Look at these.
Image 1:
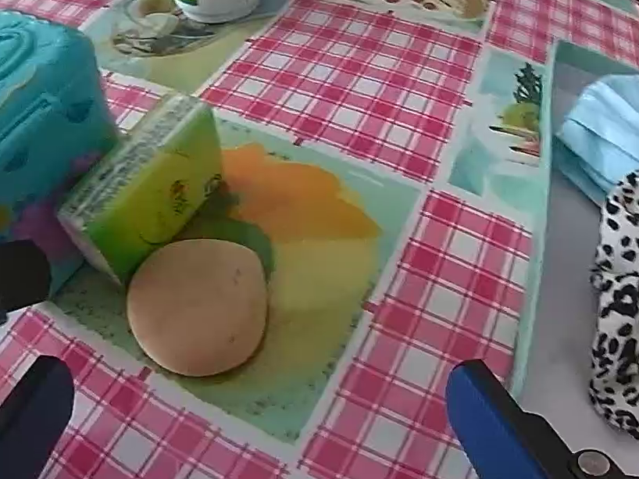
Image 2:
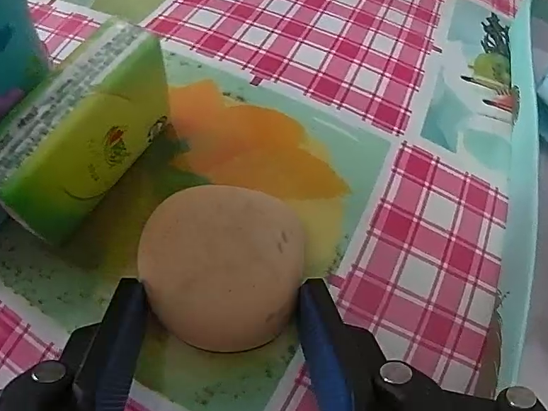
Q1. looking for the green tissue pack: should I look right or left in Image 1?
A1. left

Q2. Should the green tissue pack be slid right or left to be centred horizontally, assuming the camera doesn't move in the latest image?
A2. right

